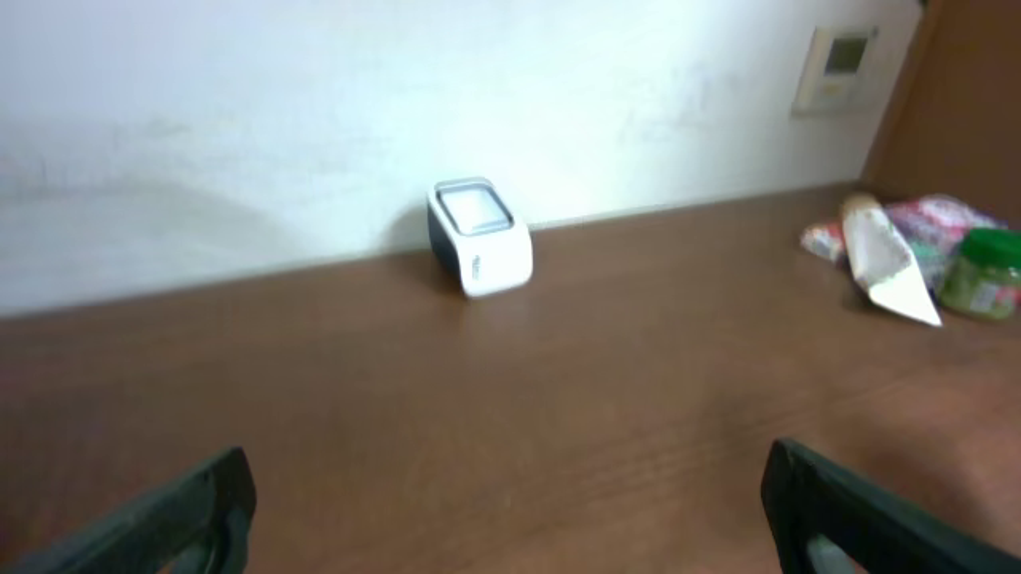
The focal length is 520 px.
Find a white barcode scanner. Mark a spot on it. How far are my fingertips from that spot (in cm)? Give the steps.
Where the fingertips would meet: pixel (506, 471), depth ≈ 9.5 cm
White barcode scanner: pixel (480, 239), depth ≈ 56.1 cm
Forward = object depth - fingertip depth = 56.1 - 9.5 = 46.6 cm
Right of the fingertips ≈ -3.2 cm
Down from the fingertips ≈ -8.6 cm
Total distance = √(forward² + right² + down²) = √(46.6² + (-3.2)² + (-8.6)²) = 47.5 cm
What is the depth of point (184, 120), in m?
0.506
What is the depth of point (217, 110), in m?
0.513
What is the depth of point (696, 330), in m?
0.542
